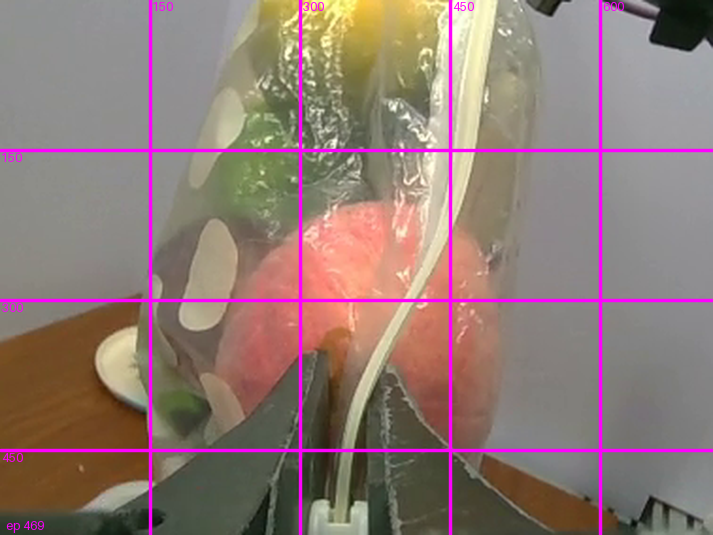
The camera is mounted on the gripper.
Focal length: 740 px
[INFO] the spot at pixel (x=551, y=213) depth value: 0.874 m.
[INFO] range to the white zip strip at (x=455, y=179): 0.144 m.
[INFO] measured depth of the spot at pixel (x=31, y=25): 0.744 m.
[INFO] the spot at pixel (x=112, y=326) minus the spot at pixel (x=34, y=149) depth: 0.149 m.
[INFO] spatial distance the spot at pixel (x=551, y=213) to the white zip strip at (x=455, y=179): 0.763 m.
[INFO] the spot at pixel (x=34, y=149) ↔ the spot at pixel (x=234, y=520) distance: 0.821 m.
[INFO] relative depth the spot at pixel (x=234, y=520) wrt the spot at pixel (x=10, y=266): -0.762 m.
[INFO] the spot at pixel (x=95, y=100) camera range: 0.861 m.
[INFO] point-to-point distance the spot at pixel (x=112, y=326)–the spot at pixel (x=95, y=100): 0.286 m.
